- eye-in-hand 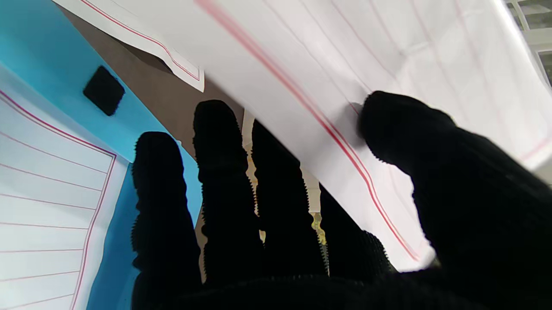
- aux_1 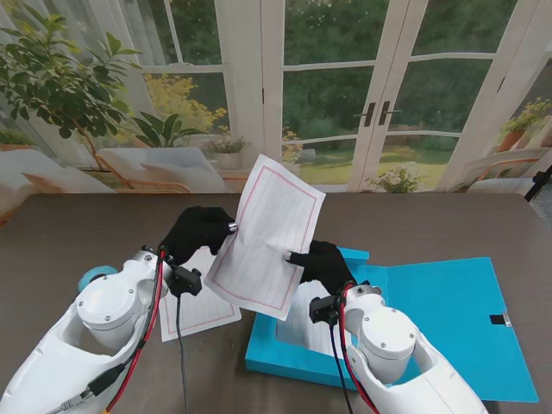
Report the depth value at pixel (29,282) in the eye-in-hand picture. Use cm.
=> about 14.6cm
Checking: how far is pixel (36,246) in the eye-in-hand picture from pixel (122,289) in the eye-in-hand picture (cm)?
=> about 10.5cm
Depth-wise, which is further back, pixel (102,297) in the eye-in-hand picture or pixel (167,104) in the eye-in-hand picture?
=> pixel (167,104) in the eye-in-hand picture
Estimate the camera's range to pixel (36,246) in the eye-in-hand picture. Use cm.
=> about 15.0cm
